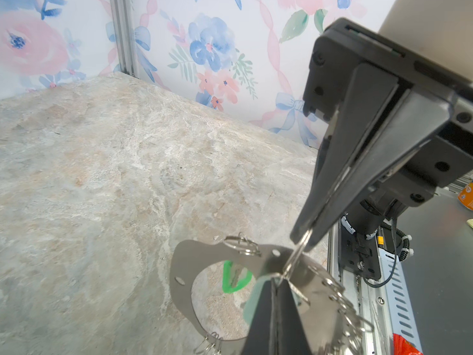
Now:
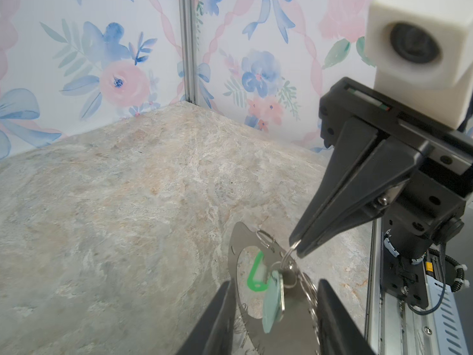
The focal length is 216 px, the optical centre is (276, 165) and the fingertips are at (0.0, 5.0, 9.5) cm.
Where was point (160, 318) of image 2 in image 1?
[90, 338]
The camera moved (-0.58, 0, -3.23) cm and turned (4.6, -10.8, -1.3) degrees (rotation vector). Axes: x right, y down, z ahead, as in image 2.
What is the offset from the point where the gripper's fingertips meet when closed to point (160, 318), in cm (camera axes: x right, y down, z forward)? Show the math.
Same point in image 1: (90, 338)
Lens distortion: small
With the camera's turn undone = (90, 338) rotated by (-4.6, 10.8, 1.3) degrees = (139, 339)
Shift in x = 139 - 160 = -21 px
Pixels from centre = 139 - 276 = -137 px
Depth = (focal length * move right - pixels from centre * move ahead) / shift = (216 * (-0.58) - (-137) * (-3.23)) / (-21) = (-125.28 - 442.51) / (-21) = -567.79 / (-21) = 27.0 cm
Right of the camera ≈ -14.5 cm
Down from the camera ≈ 17.9 cm
From the fingertips = (right, down, depth) - fingertips = (-14.5, 17.9, 27.0) - (0.0, 5.0, 9.5) = (-14.5, 12.9, 17.5) cm
If I closed now, would that point be between the fingertips? no
